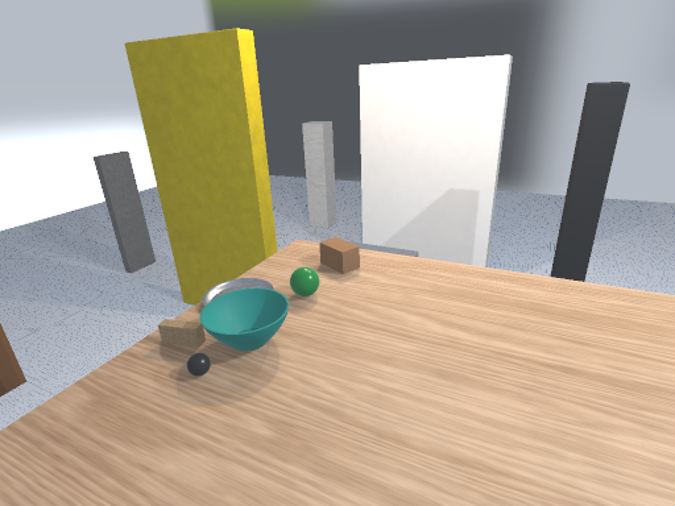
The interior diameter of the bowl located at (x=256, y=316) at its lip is 6.3 in.
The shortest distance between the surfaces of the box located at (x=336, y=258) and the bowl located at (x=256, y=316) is 9.9 in.
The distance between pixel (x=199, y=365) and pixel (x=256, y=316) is 6.7 in.
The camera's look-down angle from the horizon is 23°.
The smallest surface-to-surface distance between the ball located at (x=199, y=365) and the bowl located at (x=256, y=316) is 1.2 in.
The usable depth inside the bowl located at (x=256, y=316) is 2.7 in.
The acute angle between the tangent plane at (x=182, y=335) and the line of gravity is 1°.
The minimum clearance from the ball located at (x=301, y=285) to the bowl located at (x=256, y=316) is 3.5 in.
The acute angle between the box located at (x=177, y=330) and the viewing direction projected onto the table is 76°.
